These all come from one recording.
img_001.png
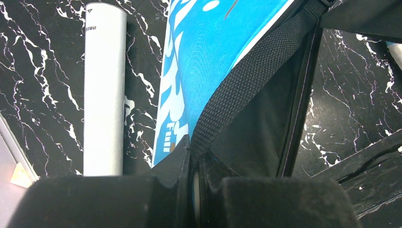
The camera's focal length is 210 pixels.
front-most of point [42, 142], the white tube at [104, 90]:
the white tube at [104, 90]
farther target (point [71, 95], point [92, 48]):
point [71, 95]
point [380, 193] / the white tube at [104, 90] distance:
51.5 cm
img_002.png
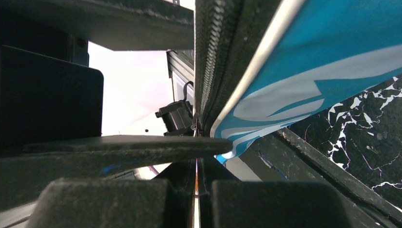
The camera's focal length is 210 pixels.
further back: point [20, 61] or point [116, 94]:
point [116, 94]
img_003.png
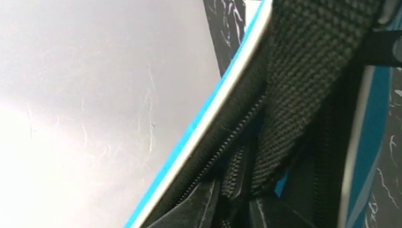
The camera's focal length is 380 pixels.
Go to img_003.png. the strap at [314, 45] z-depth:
9.7 cm
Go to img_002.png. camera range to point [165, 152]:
7.8 cm
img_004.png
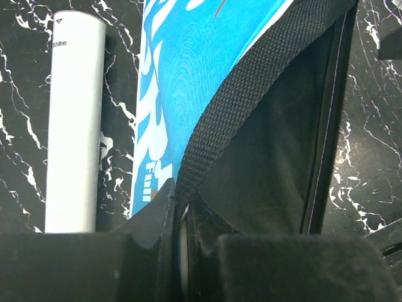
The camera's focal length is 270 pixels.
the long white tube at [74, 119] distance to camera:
33.3 cm
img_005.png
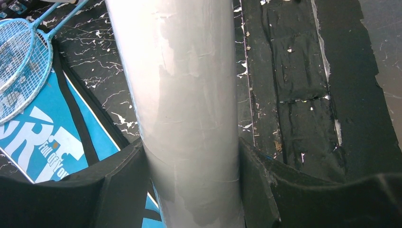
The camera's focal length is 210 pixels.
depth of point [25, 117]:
40.4 cm
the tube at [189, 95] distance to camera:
8.9 cm
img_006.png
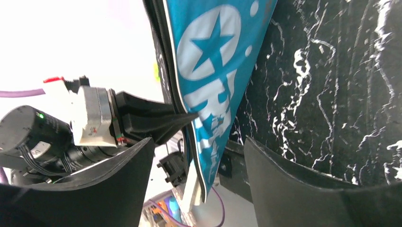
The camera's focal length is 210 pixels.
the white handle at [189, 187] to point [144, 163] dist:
38.3 cm
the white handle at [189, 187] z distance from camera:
48.1 cm
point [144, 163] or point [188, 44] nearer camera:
point [144, 163]
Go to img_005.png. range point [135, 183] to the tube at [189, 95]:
5.4 cm
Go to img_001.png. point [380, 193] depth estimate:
36.6 cm
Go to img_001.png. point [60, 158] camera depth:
40.6 cm
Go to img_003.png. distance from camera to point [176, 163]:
11.9 cm
